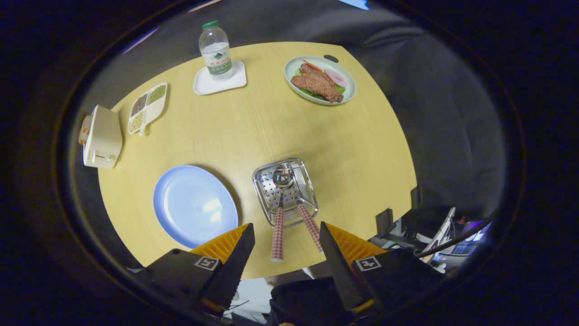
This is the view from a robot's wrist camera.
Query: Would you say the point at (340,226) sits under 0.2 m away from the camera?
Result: No.
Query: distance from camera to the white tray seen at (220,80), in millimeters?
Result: 278 mm.
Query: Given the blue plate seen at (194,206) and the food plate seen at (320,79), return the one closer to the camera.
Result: The blue plate.
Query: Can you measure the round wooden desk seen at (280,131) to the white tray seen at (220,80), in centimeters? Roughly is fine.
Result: 23 cm.
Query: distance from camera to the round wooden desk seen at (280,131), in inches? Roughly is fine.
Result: 12 in.
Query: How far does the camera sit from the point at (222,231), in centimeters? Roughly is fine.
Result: 25 cm.
